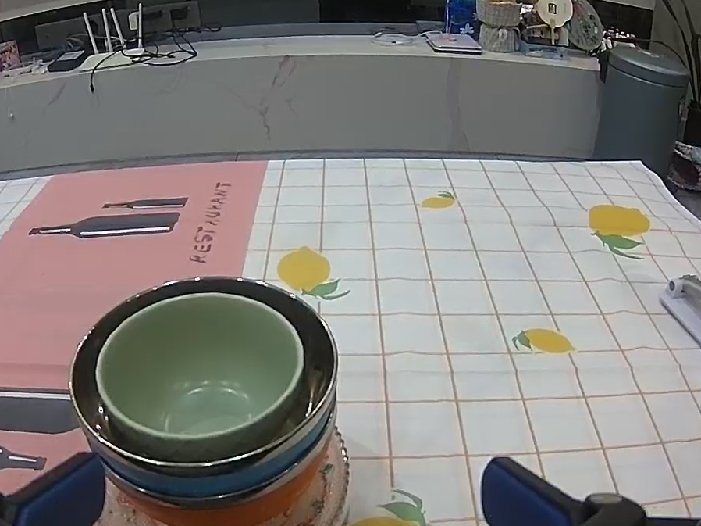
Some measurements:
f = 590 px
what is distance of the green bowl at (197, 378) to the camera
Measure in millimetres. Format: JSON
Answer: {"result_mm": 302}
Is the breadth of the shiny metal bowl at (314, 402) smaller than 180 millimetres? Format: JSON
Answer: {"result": true}
